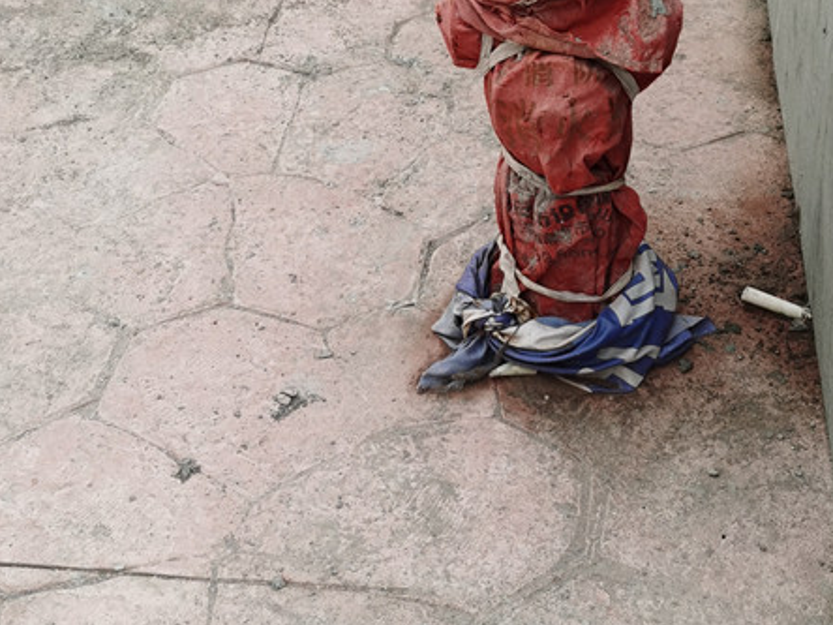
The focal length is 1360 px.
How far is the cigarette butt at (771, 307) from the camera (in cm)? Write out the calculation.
Endpoints: (741, 293), (811, 319)
Physical size ≈ 10.4 cm
Apparent size = √((811 − 741)² + (319 − 293)²) = 75 px
Depth = focal length × physical size / apparent size = 1360 × 10.4 / 75 = 188.6 cm
